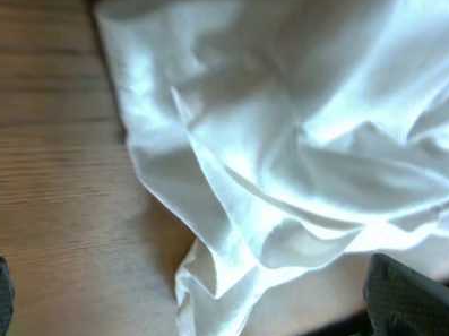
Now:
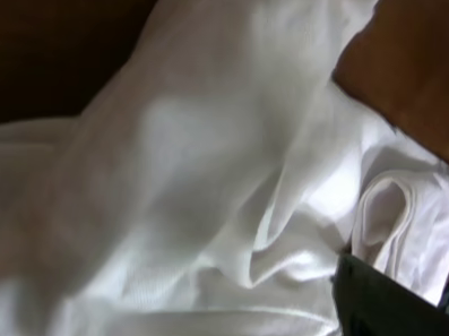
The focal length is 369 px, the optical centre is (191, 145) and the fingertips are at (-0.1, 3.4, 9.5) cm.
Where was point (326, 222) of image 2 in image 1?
out of view
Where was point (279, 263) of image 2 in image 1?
[433, 128]
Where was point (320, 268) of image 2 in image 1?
out of view
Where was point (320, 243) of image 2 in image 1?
out of view
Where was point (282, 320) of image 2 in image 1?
[419, 178]
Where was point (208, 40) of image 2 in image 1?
out of view
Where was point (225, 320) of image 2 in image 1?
[371, 167]
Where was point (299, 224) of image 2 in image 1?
out of view
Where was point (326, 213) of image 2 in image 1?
out of view
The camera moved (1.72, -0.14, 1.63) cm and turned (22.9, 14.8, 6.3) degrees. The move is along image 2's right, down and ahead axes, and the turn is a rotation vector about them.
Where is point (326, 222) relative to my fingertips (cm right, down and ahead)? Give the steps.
Match in image 1: out of view, so can't triangulate
Estimated depth: about 16.2 cm
Right of the camera = (x - centre x) * depth / focal length = (326 - 191) * 16.2 / 369 = 5.9 cm
Down from the camera = (y - centre y) * depth / focal length = (222 - 145) * 16.2 / 369 = 3.4 cm
Offset = (right, down, depth) - fingertips = (5.9, 3.4, 16.2) - (-0.1, 3.4, 9.5) = (6.0, 0.0, 6.7) cm
Between the fingers? no
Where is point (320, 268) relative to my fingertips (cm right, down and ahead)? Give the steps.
Match in image 1: out of view, so can't triangulate
Estimated depth: about 14.5 cm
Right of the camera = (x - centre x) * depth / focal length = (320 - 191) * 14.5 / 369 = 5.1 cm
Down from the camera = (y - centre y) * depth / focal length = (268 - 145) * 14.5 / 369 = 4.8 cm
Offset = (right, down, depth) - fingertips = (5.1, 4.8, 14.5) - (-0.1, 3.4, 9.5) = (5.2, 1.4, 5.0) cm
Between the fingers? no
